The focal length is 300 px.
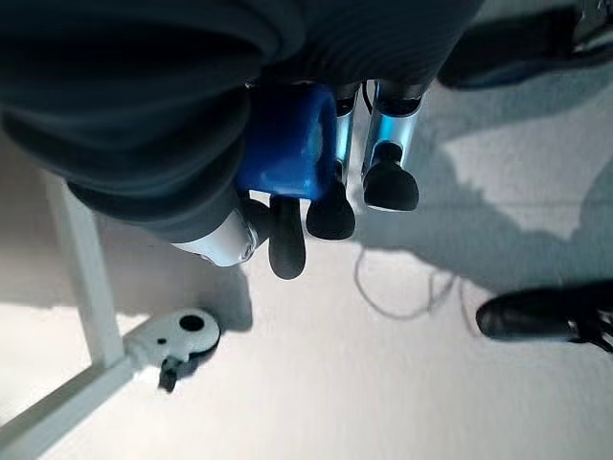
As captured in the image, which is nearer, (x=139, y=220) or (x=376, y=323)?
(x=139, y=220)

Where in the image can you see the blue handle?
[288, 145]

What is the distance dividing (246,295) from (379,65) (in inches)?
18.50

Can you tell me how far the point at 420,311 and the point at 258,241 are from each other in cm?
40.7

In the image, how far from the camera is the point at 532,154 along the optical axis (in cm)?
37.8

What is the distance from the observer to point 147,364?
45.0 cm

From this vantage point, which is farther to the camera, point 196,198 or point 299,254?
point 299,254

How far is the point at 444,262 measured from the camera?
1.423 ft

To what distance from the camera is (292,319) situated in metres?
0.51

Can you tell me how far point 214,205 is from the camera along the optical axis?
0.08 m

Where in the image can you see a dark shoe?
(536,316)

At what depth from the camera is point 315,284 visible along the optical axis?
0.49 metres

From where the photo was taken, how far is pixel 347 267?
468mm

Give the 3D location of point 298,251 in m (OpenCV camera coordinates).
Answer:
(0.003, 0.003, 0.133)

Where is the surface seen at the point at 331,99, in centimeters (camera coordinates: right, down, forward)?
(1.3, -4.7, 9.9)

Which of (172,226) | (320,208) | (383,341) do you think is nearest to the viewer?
(172,226)

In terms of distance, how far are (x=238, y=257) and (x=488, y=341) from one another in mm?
472

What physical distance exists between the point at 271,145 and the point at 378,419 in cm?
55.4

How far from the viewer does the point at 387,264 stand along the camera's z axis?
453 millimetres

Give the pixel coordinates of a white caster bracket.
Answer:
(182, 334)
